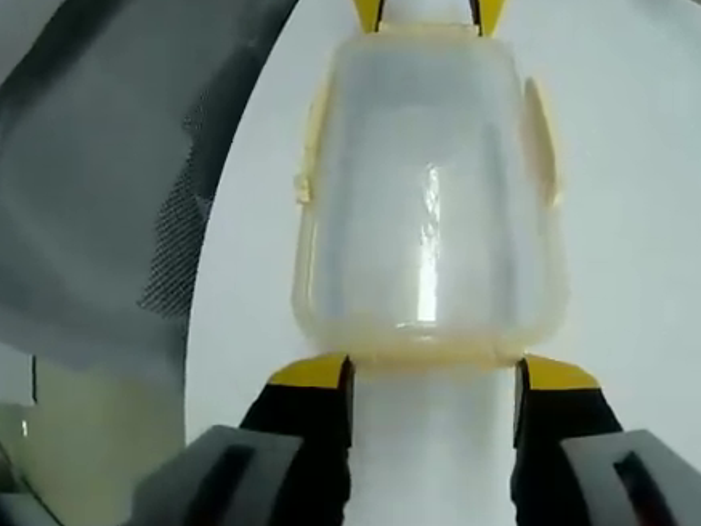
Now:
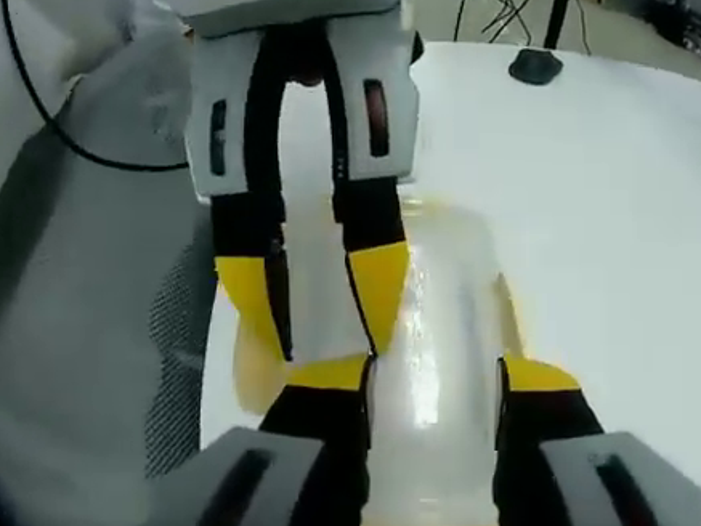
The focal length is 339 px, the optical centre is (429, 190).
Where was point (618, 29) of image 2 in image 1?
out of view
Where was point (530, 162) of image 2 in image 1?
[543, 24]
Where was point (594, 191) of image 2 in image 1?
[600, 56]
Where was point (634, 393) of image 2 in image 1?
[624, 219]
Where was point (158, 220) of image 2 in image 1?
[209, 36]
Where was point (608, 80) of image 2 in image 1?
out of view
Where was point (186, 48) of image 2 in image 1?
out of view
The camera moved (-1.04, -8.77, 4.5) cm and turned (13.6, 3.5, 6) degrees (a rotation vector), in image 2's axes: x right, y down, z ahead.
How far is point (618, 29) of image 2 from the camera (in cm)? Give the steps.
In image 1: out of view, so can't triangulate
Depth by eye ≈ 299.1 cm
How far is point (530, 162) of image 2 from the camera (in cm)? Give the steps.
In image 1: (543, 24)
Lens distortion: too large to triangulate
Depth by eye ≈ 33.6 cm
